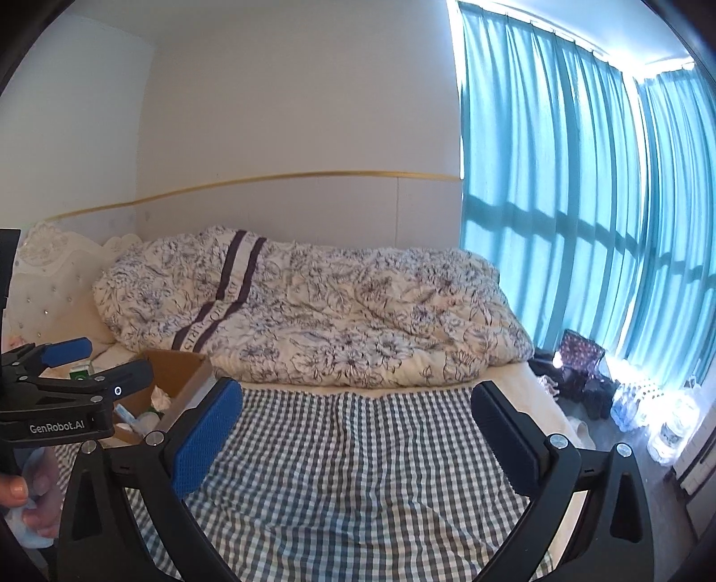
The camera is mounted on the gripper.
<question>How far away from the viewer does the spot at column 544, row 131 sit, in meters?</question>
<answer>1.058 m</answer>
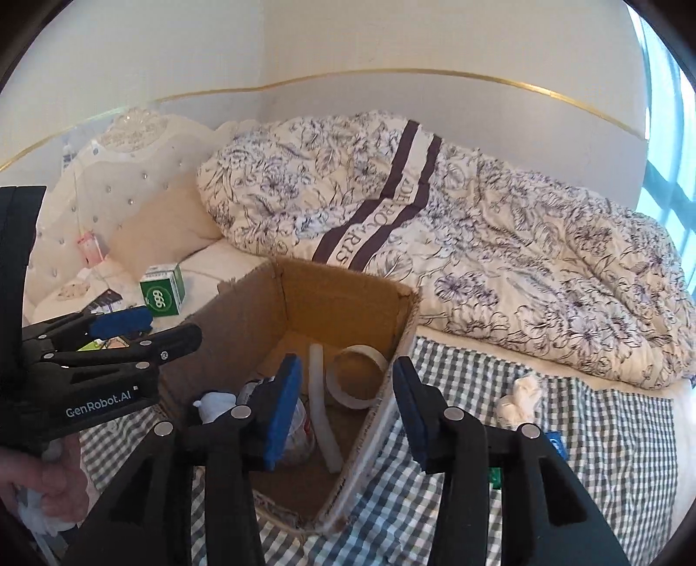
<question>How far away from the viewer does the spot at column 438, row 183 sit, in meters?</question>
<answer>0.704 m</answer>
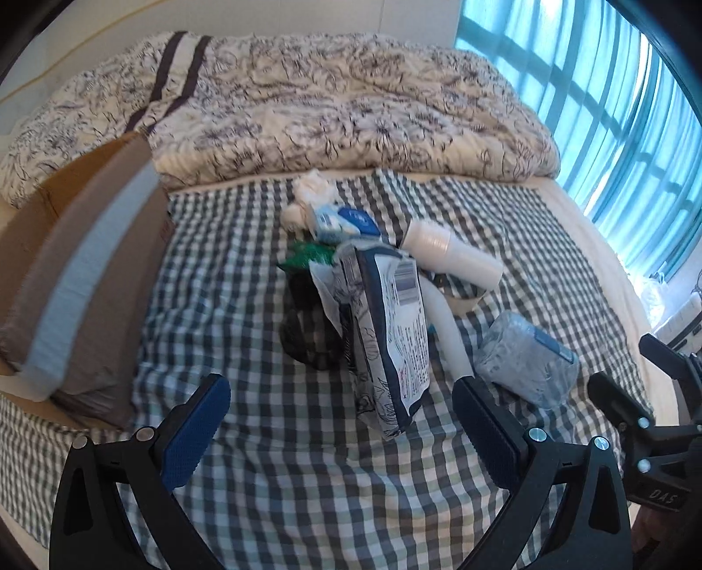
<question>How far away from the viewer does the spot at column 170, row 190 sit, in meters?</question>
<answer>0.361 m</answer>
